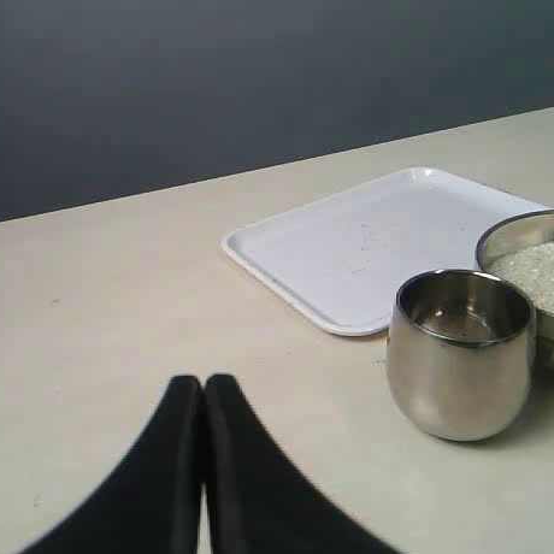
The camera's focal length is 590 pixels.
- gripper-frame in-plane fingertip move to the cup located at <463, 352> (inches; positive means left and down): (-5.4, 3.2)
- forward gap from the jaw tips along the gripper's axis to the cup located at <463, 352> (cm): 17.3
